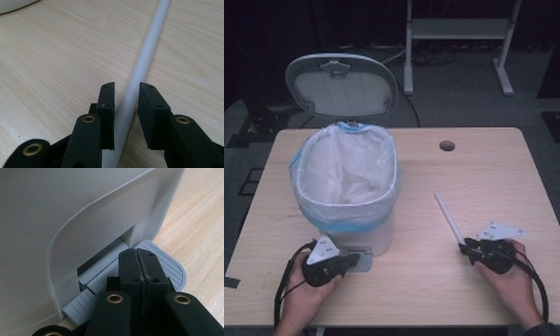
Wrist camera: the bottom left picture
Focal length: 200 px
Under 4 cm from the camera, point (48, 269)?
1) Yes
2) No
2
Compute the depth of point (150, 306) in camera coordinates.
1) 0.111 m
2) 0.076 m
2
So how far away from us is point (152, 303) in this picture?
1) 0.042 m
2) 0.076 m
2
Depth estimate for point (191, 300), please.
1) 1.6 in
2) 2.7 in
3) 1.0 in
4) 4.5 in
2
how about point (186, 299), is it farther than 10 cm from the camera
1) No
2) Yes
1
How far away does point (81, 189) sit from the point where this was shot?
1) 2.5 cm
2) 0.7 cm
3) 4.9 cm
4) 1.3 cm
3
